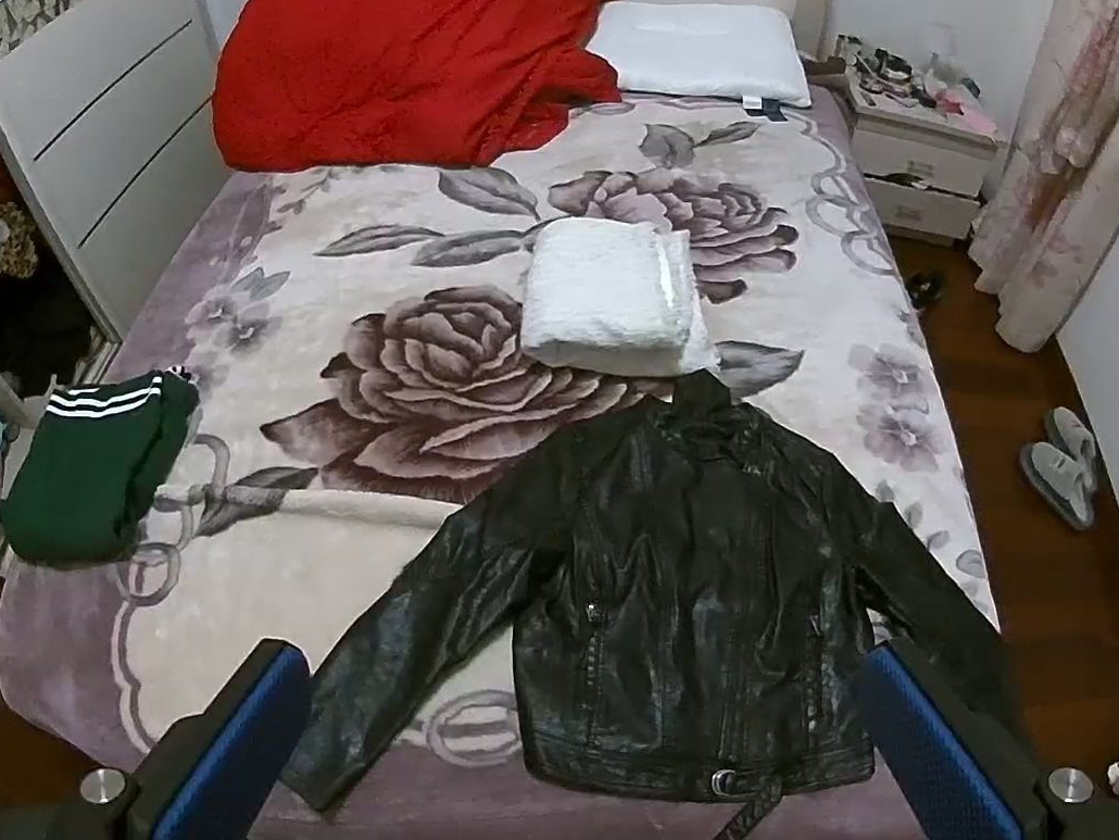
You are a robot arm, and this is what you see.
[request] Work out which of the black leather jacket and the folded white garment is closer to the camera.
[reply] the black leather jacket
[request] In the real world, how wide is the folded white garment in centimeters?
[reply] roughly 24.7 cm
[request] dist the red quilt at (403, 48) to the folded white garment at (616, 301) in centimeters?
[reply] roughly 81.0 cm
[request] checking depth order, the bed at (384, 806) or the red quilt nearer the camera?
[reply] the bed
